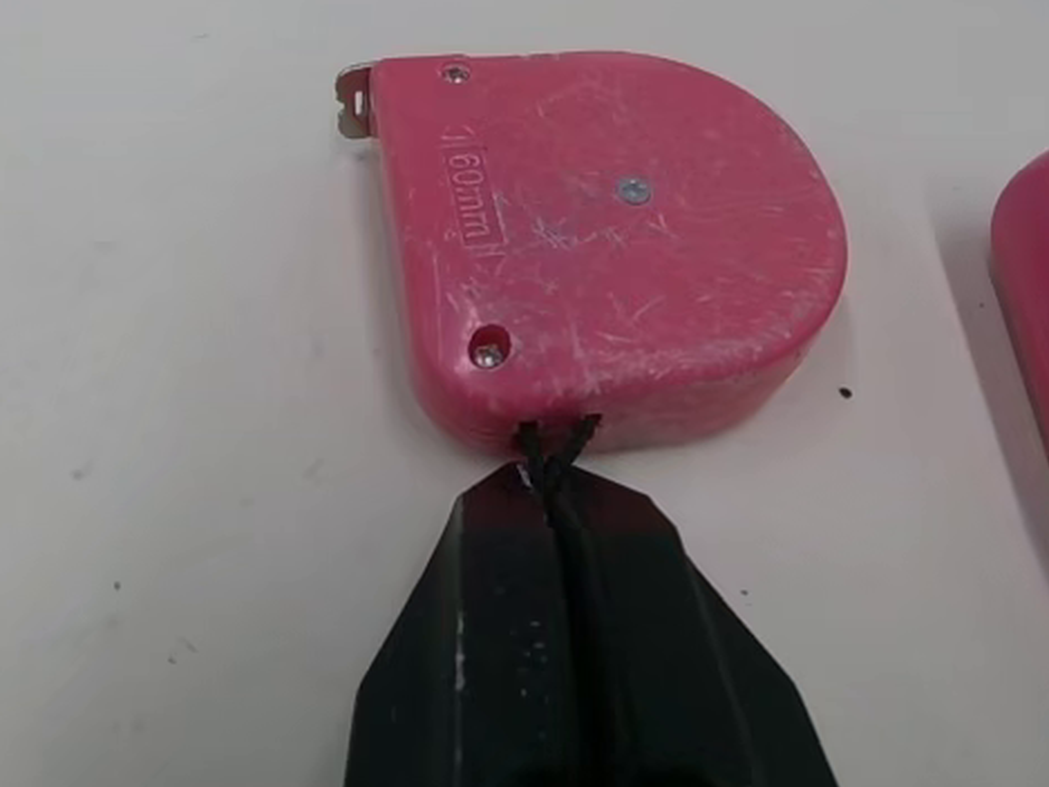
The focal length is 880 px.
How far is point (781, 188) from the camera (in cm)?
10.8
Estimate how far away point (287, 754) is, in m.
0.088
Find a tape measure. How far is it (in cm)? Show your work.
Location: (620, 276)
Edge pixels: (399, 259), (843, 233)
Size in the image = √((843 - 399)² + (259 - 233)²) = 445 px
True size ≈ 5.4 cm
Distance = focal length · true size / size in the image = 880 · 5.4 / 445 = 10.7 cm
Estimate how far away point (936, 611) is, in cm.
10.2
